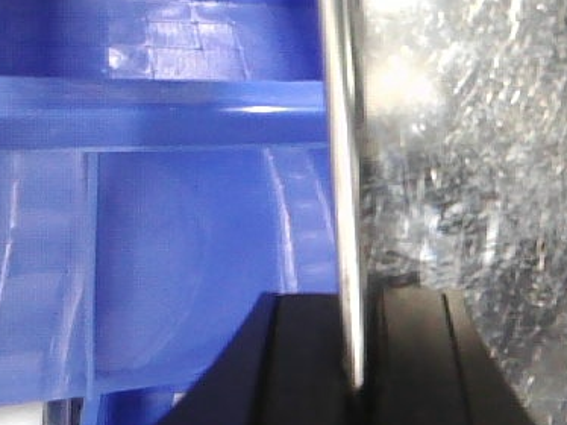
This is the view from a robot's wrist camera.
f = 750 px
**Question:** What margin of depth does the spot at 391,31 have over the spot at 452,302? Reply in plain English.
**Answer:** Close to 1.3 in.

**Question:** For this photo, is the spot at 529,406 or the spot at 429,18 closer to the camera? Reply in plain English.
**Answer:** The spot at 429,18, by the look of it.

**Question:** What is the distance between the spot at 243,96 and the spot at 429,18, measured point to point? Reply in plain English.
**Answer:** 4.3 in or so.

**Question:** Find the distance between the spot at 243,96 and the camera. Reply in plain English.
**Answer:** It's roughly 9.6 in from the lens.

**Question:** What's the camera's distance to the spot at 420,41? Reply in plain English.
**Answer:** About 5.6 in from the camera.

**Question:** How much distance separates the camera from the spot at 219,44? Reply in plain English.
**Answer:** I'd say 19.9 in.

